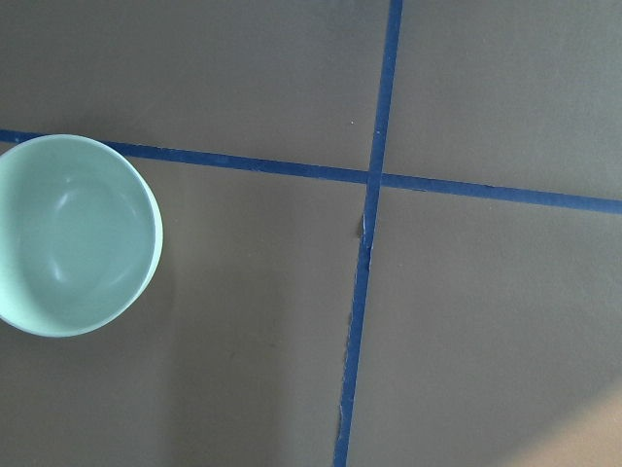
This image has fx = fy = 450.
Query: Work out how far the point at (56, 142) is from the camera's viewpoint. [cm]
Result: Approx. 30.8cm.
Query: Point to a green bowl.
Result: (73, 234)
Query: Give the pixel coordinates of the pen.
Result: This photo doesn't show any pen.
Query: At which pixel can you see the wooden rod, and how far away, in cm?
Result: The camera can't see the wooden rod from here.
